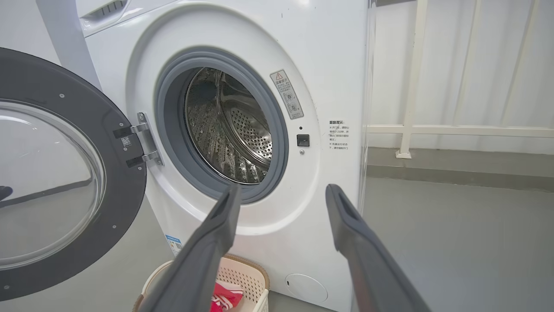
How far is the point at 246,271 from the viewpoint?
1.721ft

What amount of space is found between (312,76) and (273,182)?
21.6 cm

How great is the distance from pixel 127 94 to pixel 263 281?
1.742 ft

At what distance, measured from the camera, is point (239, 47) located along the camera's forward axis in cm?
33.9

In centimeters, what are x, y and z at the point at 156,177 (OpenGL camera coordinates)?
(-32.0, -5.6, -55.4)

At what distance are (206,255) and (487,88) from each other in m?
1.22

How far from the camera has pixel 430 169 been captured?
3.032 ft

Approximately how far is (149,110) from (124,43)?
14.1 cm

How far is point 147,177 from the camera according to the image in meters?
0.56

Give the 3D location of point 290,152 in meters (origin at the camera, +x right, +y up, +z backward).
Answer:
(0.025, 0.006, -0.384)

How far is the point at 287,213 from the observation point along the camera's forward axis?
439 mm

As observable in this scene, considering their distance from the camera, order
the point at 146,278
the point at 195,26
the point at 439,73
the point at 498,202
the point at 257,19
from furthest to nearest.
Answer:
the point at 439,73
the point at 498,202
the point at 146,278
the point at 195,26
the point at 257,19

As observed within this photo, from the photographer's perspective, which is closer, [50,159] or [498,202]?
[50,159]

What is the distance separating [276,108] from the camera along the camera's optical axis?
0.36 metres

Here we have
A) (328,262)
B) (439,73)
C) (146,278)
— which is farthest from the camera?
(439,73)

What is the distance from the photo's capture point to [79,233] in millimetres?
416

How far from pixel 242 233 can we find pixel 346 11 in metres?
0.47

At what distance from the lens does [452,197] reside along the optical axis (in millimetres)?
830

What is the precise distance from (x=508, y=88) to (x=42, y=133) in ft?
4.73

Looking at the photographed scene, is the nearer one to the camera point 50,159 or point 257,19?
point 257,19

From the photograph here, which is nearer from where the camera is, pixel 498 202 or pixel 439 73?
pixel 498 202

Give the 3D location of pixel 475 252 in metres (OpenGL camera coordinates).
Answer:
(0.589, -0.287, -0.600)

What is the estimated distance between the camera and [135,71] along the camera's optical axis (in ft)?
1.46
